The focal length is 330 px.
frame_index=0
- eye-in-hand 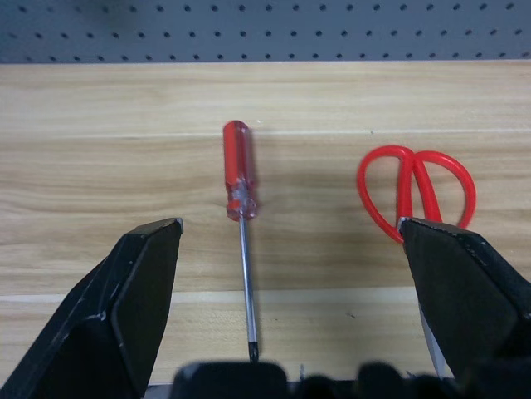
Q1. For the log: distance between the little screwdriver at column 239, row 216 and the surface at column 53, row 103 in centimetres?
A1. 20.9 cm or so.

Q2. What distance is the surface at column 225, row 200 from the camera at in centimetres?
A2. The depth is 24.6 cm.

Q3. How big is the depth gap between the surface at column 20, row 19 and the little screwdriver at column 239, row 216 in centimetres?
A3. 6.1 cm, approximately.

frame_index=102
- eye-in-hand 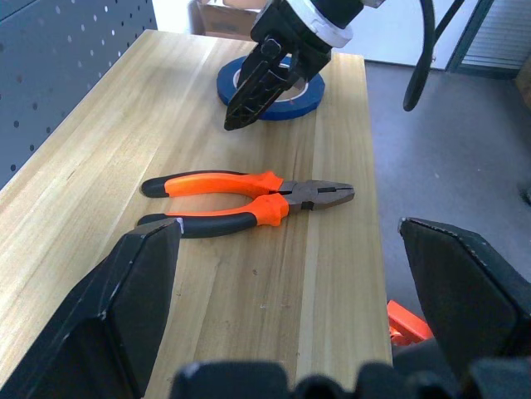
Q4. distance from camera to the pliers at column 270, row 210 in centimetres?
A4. It's roughly 22.8 cm from the lens.

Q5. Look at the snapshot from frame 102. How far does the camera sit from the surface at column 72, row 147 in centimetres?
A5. I'd estimate 28.1 cm.

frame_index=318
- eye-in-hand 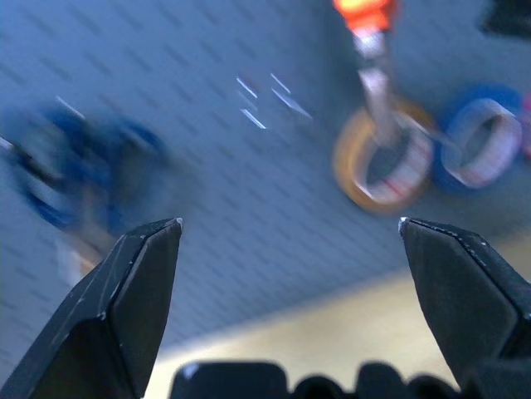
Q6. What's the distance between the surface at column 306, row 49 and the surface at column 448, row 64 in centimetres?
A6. Just about 13.8 cm.

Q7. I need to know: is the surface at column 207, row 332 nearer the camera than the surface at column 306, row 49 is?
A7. No

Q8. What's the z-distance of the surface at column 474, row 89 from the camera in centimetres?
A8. About 30.4 cm.

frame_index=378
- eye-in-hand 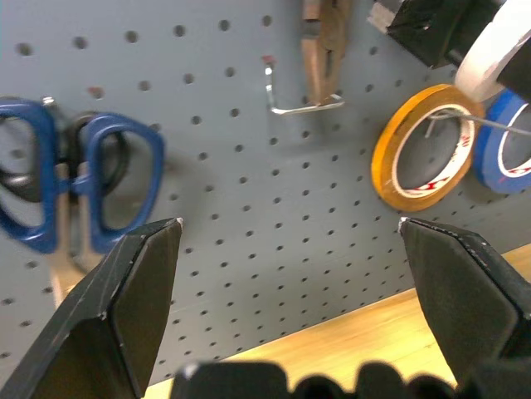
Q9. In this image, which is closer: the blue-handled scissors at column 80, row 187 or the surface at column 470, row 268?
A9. The surface at column 470, row 268, by the look of it.

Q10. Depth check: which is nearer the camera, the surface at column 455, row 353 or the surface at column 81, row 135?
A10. The surface at column 455, row 353 is closer.

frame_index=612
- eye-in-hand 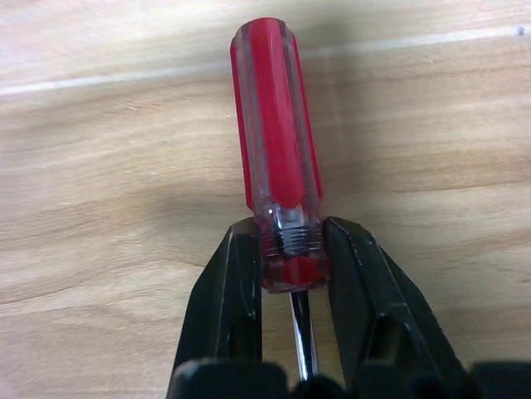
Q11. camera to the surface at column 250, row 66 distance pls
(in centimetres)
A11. 10.1 cm, roughly.

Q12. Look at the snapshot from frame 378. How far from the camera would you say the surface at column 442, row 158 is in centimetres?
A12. It's 27.9 cm away.

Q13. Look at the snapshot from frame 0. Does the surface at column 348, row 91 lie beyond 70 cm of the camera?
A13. No

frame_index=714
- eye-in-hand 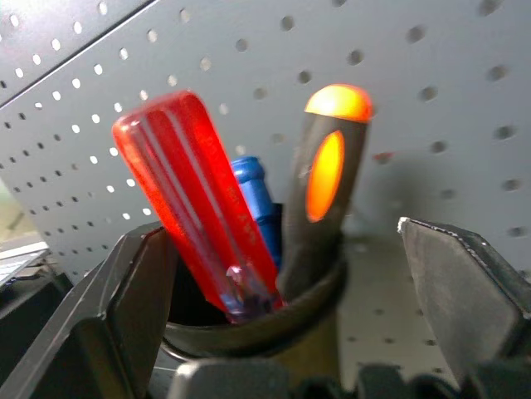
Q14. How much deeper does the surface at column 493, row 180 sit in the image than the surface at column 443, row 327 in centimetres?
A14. 6.0 cm, approximately.

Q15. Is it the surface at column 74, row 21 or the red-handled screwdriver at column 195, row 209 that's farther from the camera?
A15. It's the surface at column 74, row 21.

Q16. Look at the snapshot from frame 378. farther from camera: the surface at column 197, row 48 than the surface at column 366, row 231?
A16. No

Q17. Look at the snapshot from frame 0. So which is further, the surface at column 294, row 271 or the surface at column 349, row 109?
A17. The more distant is the surface at column 349, row 109.

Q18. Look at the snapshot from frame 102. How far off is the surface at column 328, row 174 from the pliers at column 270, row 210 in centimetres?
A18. Looks like 7.3 cm.

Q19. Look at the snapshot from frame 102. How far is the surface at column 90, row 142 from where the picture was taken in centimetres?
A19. It's about 28.7 cm away.

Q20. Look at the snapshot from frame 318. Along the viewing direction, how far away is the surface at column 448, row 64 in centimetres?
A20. I'd say 28.2 cm.

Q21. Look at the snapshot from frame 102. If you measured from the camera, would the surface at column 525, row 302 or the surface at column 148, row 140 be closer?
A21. That's the surface at column 525, row 302.

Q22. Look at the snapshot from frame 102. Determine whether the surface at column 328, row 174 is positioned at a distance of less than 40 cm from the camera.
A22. Yes

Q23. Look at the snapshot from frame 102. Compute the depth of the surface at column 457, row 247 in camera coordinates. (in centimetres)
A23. 7.6 cm from the camera.

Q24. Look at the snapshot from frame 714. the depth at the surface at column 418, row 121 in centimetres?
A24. That's 14.1 cm.

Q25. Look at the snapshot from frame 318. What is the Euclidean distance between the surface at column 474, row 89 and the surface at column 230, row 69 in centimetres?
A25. I get 23.4 cm.

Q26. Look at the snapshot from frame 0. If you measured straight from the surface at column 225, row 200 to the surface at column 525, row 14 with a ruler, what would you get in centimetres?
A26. I'd say 30.8 cm.

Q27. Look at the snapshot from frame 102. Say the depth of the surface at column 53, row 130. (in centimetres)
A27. It's 29.0 cm away.

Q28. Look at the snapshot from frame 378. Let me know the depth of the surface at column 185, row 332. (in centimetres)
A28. 29.6 cm from the camera.

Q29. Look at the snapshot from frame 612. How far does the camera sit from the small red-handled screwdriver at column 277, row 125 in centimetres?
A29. Estimated at 9.6 cm.

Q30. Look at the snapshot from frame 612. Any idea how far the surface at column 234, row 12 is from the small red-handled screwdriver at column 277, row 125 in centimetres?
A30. Best guess: 6.9 cm.

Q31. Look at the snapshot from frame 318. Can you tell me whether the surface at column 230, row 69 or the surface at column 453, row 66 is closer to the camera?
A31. The surface at column 230, row 69, I think.

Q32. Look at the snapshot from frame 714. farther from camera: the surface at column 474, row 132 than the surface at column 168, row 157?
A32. Yes

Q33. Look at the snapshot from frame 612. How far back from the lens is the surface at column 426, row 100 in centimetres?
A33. The surface at column 426, row 100 sits about 11.8 cm away.

